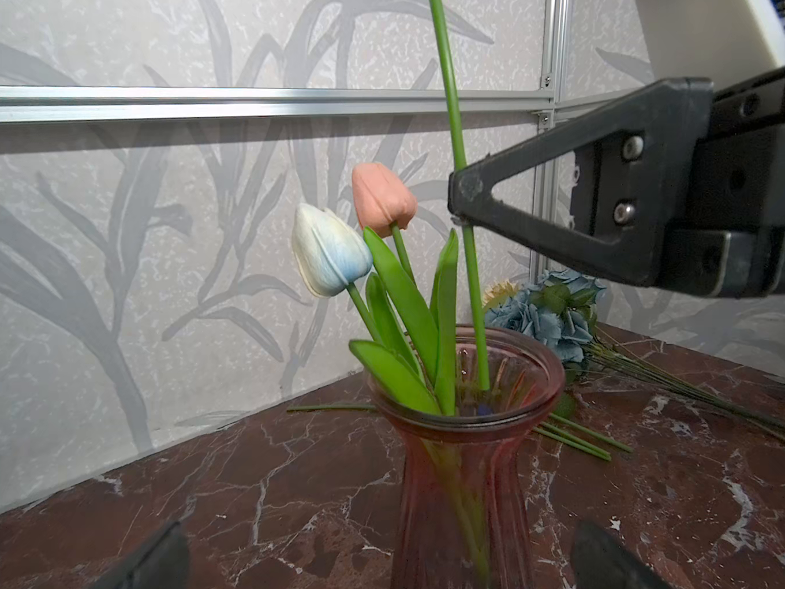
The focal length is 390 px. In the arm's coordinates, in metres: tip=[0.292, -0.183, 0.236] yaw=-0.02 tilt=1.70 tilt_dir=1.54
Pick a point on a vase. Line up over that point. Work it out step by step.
Vase: pixel (463, 515)
Going straight down, the gripper lands: below the image
Offset right in the image ≈ 0.036 m
Offset up in the image ≈ 0.081 m
Image right, in the arm's axes = (cos(yaw), sin(yaw)) = (cos(-0.02), sin(-0.02)) = (1.000, -0.020)
Image up, in the arm's axes = (-sin(yaw), cos(yaw)) = (0.020, 1.000)
Move = offset right · image right + offset up · image up = 0.036 · (1.000, -0.020) + 0.081 · (0.020, 1.000) = (0.038, 0.080) m
Goal = tip + move = (0.292, -0.183) + (0.038, 0.080) = (0.330, -0.103) m
Length of the move = √(0.038² + 0.080²) = 0.089 m
Lined up before the move (within 0.02 m)? 0.089 ≥ 0.02, so no
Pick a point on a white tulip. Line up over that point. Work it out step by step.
White tulip: pixel (330, 257)
Going straight down, the gripper lands: below the image
Offset right in the image ≈ -0.018 m
Offset up in the image ≈ 0.106 m
Image right, in the arm's axes = (cos(yaw), sin(yaw)) = (cos(-0.02), sin(-0.02)) = (1.000, -0.020)
Image up, in the arm's axes = (-sin(yaw), cos(yaw)) = (0.020, 1.000)
Move = offset right · image right + offset up · image up = -0.018 · (1.000, -0.020) + 0.106 · (0.020, 1.000) = (-0.016, 0.106) m
Goal = tip + move = (0.292, -0.183) + (-0.016, 0.106) = (0.276, -0.077) m
Length of the move = √((-0.016)² + 0.106²) = 0.107 m
Lined up before the move (within 0.02 m)? 0.107 ≥ 0.02, so no
